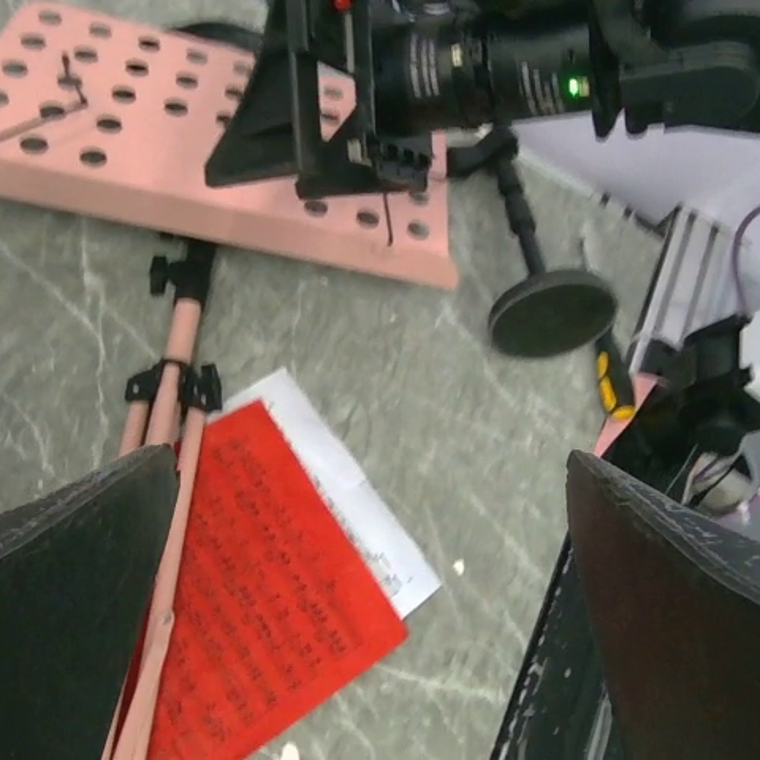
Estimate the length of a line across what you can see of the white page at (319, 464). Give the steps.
True size ≈ 20.9 cm
Edges: (252, 385), (429, 594)
Size in pixels = sqrt((429 - 252)^2 + (594 - 385)^2) = 274 px
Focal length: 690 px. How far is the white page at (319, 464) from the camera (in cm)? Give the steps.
Depth = focal length * true size / size in pixels = 690 * 20.9 / 274 = 52.6 cm
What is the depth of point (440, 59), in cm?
32.7
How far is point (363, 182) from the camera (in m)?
0.43
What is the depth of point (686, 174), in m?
0.73
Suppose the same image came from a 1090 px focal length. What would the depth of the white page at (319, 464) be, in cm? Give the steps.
Depth = focal length * true size / size in pixels = 1090 * 20.9 / 274 = 83.1 cm
